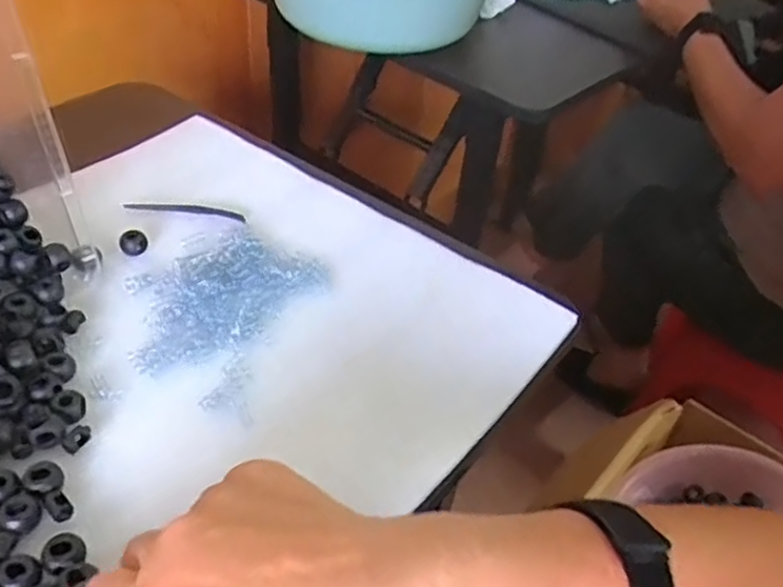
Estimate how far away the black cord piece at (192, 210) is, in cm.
51.5
